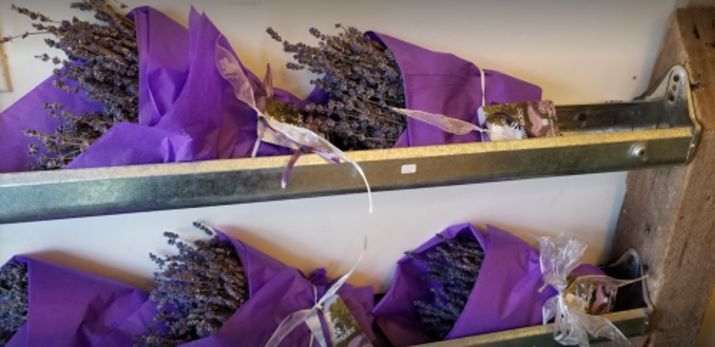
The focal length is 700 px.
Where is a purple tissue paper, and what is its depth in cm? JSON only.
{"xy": [449, 91], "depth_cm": 91.4}
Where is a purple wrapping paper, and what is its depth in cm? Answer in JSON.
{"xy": [178, 102], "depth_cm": 78.8}
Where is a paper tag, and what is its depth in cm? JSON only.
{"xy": [520, 121], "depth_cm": 93.1}
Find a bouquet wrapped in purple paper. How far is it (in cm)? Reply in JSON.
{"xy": [397, 91], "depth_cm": 89.8}
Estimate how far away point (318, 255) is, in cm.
106.8
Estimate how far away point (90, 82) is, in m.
0.813
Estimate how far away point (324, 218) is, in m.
1.042
